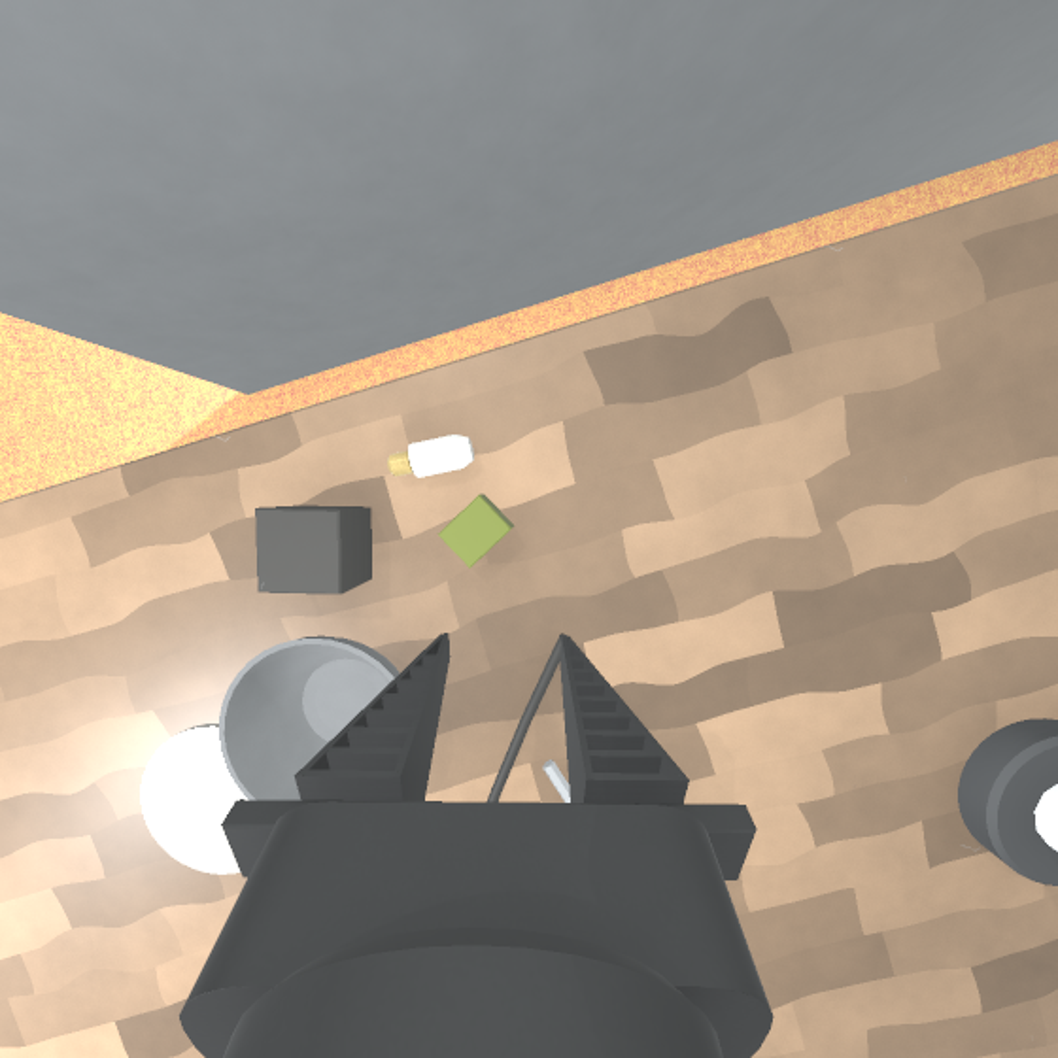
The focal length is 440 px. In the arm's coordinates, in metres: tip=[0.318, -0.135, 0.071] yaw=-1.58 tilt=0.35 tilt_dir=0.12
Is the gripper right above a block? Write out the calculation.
Block: at (477, 529)
Spot straight below the gripper: (520, 582)
Offset right in the picture ~ -0.022 m
Offset up in the picture ~ 0.033 m
Picture right, in the arm's axes = (cos(yaw), sin(yaw)) = (cos(-1.58), sin(-1.58)) = (-0.009, -1.000)
Picture up, in the arm's axes = (-sin(yaw), cos(yaw)) = (1.000, -0.009)
Move = offset right * picture right + offset up * picture up = -0.022 * (-0.009, -1.000) + 0.033 * (1.000, -0.009) = (0.033, 0.022) m
New position = tip + move = (0.318, -0.135) + (0.033, 0.022) = (0.351, -0.113) m
Distance to move = sqrt(0.033**2 + 0.022**2) = 0.040 m
Lined up (within 0.02 m)? 0.040 >= 0.02, so no
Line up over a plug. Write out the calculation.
Plug: at (433, 456)
Spot straight below the gripper: (520, 582)
Offset right in the picture ~ -0.047 m
Offset up in the picture ~ 0.072 m
Picture right, in the arm's axes = (cos(yaw), sin(yaw)) = (cos(-1.58), sin(-1.58)) = (-0.009, -1.000)
Picture up, in the arm's axes = (-sin(yaw), cos(yaw)) = (1.000, -0.009)
Move = offset right * picture right + offset up * picture up = -0.047 * (-0.009, -1.000) + 0.072 * (1.000, -0.009) = (0.072, 0.046) m
New position = tip + move = (0.318, -0.135) + (0.072, 0.046) = (0.390, -0.089) m
Distance to move = sqrt(0.072**2 + 0.046**2) = 0.085 m
Lined up already (within 0.02 m)? 0.085 >= 0.02, so no
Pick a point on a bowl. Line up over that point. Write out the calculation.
Bowl: at (295, 709)
Spot straight below the gripper: (520, 582)
Offset right in the picture ~ -0.132 m
Offset up in the picture ~ -0.079 m
Picture right, in the arm's axes = (cos(yaw), sin(yaw)) = (cos(-1.58), sin(-1.58)) = (-0.009, -1.000)
Picture up, in the arm's axes = (-sin(yaw), cos(yaw)) = (1.000, -0.009)
Move = offset right * picture right + offset up * picture up = -0.132 * (-0.009, -1.000) + (-0.079) * (1.000, -0.009) = (-0.078, 0.133) m
New position = tip + move = (0.318, -0.135) + (-0.078, 0.133) = (0.240, -0.002) m
Distance to move = sqrt((-0.078)**2 + 0.133**2) = 0.154 m
Lined up already (within 0.02 m)? 0.154 >= 0.02, so no
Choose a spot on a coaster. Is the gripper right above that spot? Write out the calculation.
Coaster: at (191, 800)
Spot straight below the gripper: (520, 582)
Offset right in the picture ~ -0.201 m
Offset up in the picture ~ -0.142 m
Picture right, in the arm's axes = (cos(yaw), sin(yaw)) = (cos(-1.58), sin(-1.58)) = (-0.009, -1.000)
Picture up, in the arm's axes = (-sin(yaw), cos(yaw)) = (1.000, -0.009)
Move = offset right * picture right + offset up * picture up = -0.201 * (-0.009, -1.000) + (-0.142) * (1.000, -0.009) = (-0.140, 0.202) m
New position = tip + move = (0.318, -0.135) + (-0.140, 0.202) = (0.178, 0.067) m
Distance to move = sqrt((-0.140)**2 + 0.202**2) = 0.246 m
Lined up (within 0.02 m)? 0.246 >= 0.02, so no
